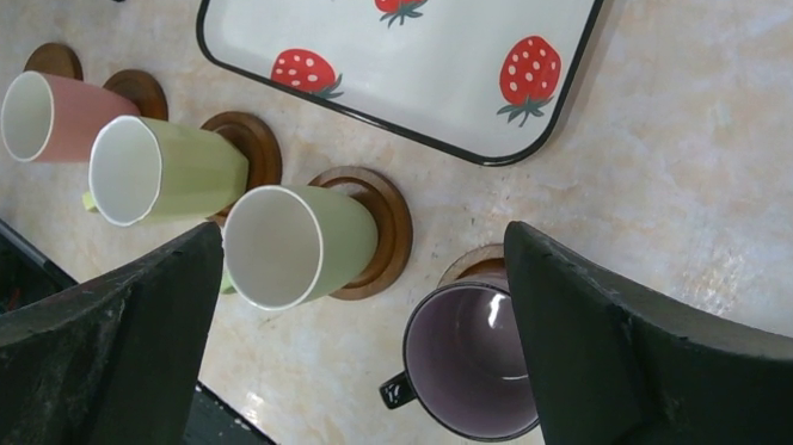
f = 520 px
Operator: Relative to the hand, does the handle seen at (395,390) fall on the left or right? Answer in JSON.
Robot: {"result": "right"}
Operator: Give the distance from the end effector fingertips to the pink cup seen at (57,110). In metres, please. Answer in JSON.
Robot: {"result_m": 0.412}
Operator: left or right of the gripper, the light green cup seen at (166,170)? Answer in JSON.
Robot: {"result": "left"}
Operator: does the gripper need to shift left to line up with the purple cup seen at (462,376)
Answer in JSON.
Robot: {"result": false}
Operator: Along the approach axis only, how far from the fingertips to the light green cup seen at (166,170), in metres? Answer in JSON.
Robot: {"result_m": 0.156}
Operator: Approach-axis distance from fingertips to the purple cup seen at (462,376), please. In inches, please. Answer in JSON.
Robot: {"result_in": 1.3}
